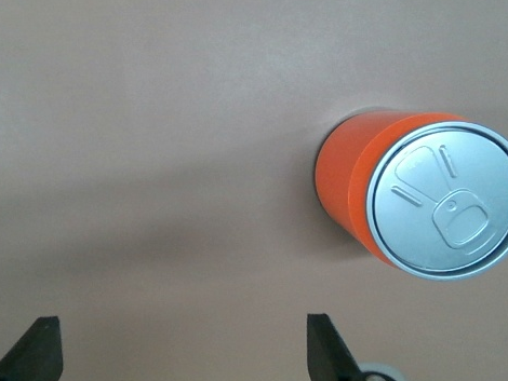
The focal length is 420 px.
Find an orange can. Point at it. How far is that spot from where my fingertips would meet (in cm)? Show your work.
Where the fingertips would meet: at (184, 321), depth ~ 16.4 cm
Orange can: at (429, 188), depth ~ 42.1 cm
Forward = object depth - fingertip depth = 42.1 - 16.4 = 25.7 cm
Right of the fingertips ~ 23.0 cm
Down from the fingertips ~ -4.0 cm
Total distance = sqrt(forward**2 + right**2 + down**2) = sqrt(25.7**2 + 23.0**2 + (-4.0)**2) = 34.7 cm
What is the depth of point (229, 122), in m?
0.62
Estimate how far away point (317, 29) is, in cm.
59.6
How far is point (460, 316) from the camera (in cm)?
65.7
